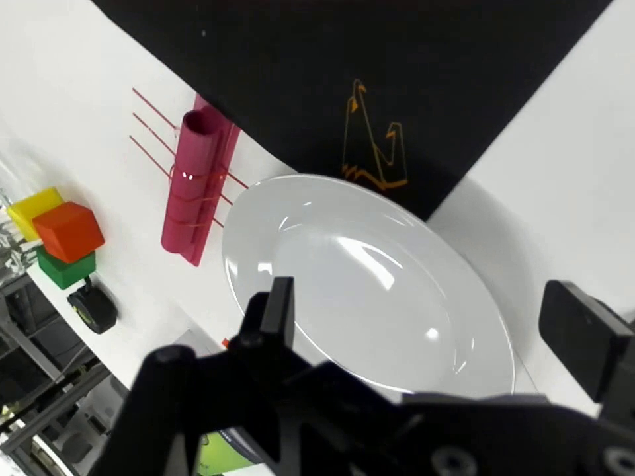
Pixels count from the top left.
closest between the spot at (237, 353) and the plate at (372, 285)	spot at (237, 353)
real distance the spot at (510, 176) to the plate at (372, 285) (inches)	5.2
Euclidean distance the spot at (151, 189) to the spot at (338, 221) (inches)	8.8
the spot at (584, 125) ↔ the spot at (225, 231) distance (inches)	10.1
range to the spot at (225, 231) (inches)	14.3
